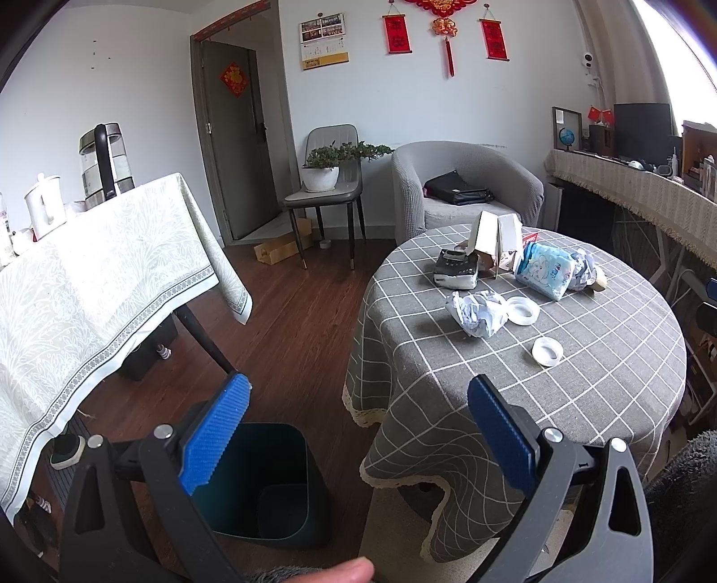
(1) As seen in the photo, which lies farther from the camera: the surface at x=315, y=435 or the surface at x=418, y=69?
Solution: It would be the surface at x=418, y=69.
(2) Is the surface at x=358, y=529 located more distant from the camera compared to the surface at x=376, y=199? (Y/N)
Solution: N
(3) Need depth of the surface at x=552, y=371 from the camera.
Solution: The depth is 0.19 m.
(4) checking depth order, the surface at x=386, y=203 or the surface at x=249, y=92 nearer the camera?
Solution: The surface at x=386, y=203 sits closer.
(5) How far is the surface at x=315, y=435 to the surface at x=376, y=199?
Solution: They're about 1.49 m apart.
